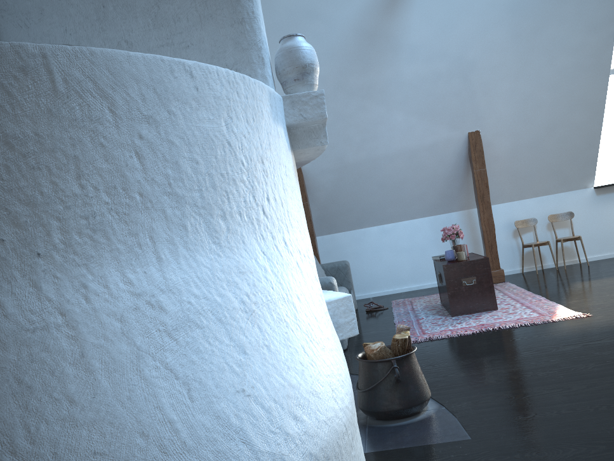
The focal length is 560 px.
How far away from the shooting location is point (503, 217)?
750 cm

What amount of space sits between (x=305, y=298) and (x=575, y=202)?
6.45 m

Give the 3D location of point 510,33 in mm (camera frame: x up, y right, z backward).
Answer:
(2100, 2168, -6008)

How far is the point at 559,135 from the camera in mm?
6834

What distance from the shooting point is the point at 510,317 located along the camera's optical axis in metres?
4.70

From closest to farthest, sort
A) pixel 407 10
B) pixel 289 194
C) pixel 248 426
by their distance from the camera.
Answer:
pixel 248 426
pixel 289 194
pixel 407 10

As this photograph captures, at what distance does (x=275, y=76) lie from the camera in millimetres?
6274

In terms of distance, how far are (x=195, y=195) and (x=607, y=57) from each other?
238 inches

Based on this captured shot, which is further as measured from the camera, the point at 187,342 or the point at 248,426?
the point at 187,342

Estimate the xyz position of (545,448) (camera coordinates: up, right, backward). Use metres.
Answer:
(-0.84, 0.92, -2.16)

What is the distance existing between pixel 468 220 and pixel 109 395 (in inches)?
268

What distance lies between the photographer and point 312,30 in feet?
19.5

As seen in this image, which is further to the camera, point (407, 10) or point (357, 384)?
point (407, 10)

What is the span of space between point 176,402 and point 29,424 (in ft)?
1.02

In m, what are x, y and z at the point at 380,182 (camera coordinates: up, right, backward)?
(0.61, 0.95, -7.24)

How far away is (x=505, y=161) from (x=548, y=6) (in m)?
1.91

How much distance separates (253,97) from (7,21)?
1340 mm

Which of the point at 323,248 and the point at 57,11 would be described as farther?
the point at 323,248

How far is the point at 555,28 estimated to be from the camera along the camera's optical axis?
5.98 meters

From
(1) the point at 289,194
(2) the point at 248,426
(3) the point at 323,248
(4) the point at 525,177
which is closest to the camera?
(2) the point at 248,426

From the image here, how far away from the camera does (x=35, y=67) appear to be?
1.47 m

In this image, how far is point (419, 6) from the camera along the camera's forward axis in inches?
229

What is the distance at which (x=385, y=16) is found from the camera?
5.86 m
